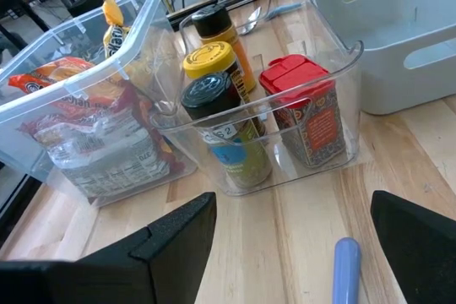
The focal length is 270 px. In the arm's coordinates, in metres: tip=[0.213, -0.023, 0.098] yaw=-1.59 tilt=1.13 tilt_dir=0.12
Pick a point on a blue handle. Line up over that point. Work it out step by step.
Blue handle: at (346, 269)
Spot straight below the gripper: (334, 291)
Gap right in the picture ≈ 0.012 m
Gap up in the picture ≈ 0.013 m
Picture right, in the arm's axes = (cos(yaw), sin(yaw)) = (cos(-1.59), sin(-1.59)) = (-0.019, -1.000)
Picture up, in the arm's axes = (-sin(yaw), cos(yaw)) = (1.000, -0.019)
Move = gap right · picture right + gap up · picture up = 0.012 · (-0.019, -1.000) + 0.013 · (1.000, -0.019) = (0.013, -0.012) m
Goal = tip + move = (0.213, -0.023) + (0.013, -0.012) = (0.226, -0.035) m
Distance to move = √(0.013² + (-0.012)²) = 0.018 m
Lined up before moving (within 0.02 m)? 0.018 < 0.02, so yes
